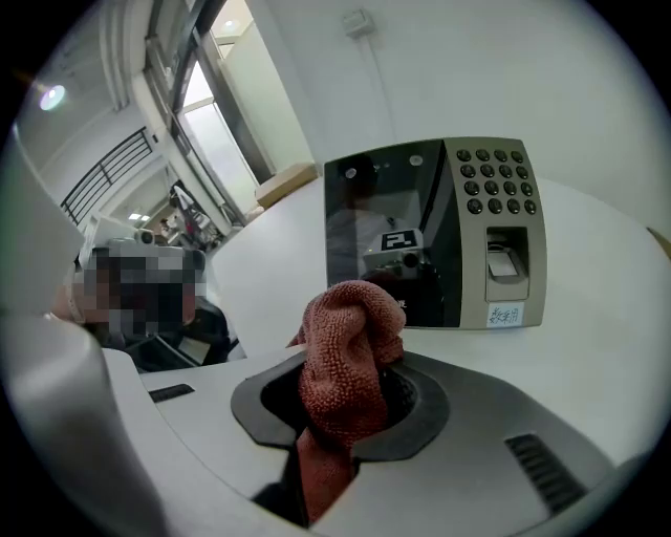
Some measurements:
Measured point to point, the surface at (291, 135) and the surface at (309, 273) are 128.0 cm apart.
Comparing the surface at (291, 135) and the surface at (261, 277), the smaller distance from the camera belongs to the surface at (261, 277).
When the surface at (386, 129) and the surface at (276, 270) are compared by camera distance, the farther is the surface at (386, 129).
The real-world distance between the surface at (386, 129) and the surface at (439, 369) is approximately 66.4 cm.
